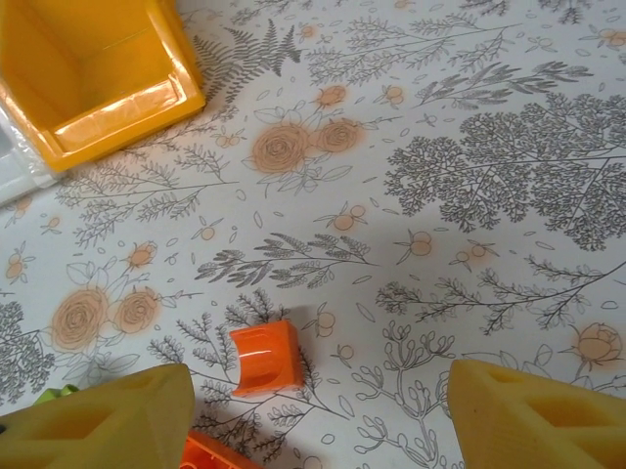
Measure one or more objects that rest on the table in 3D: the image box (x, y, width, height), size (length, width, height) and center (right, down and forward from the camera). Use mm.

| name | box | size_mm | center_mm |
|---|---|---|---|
| orange plastic block | [230, 320, 74, 76] | [32, 31, 20] | [-22, 64, 195] |

